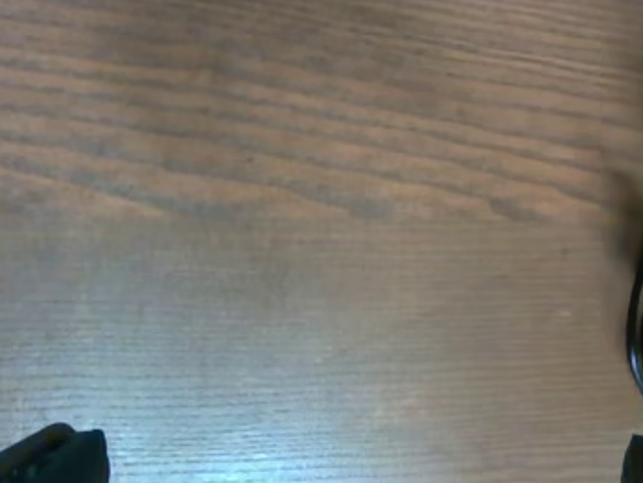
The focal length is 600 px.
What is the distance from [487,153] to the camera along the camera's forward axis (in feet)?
1.055

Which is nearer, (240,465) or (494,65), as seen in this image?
(240,465)

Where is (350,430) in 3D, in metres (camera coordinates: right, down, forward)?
(0.016, 0.098, 0.309)

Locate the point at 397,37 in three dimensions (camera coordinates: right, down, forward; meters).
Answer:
(0.040, -0.106, 0.310)

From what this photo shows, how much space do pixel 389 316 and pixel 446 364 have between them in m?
0.043

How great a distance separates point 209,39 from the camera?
0.953 feet

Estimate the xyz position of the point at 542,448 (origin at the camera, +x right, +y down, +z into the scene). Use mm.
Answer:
(128, 119, 333)

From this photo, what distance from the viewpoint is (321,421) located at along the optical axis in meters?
0.306

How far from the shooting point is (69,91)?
278 mm

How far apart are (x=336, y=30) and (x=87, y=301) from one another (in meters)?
0.177

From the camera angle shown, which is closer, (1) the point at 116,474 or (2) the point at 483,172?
(1) the point at 116,474

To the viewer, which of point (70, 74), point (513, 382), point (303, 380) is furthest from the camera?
point (513, 382)

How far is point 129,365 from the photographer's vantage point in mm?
286

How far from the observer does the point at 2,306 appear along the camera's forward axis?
0.275m

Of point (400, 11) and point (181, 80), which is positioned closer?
point (181, 80)

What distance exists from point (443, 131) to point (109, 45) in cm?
16.8

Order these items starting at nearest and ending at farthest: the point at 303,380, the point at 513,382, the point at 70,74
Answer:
the point at 70,74 < the point at 303,380 < the point at 513,382

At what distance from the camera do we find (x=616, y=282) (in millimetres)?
341

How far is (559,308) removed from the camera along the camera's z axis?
333 millimetres

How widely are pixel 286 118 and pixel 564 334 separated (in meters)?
0.197

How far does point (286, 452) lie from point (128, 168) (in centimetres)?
15.8

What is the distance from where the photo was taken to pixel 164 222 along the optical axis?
0.945 feet

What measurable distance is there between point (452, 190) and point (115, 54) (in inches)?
7.00
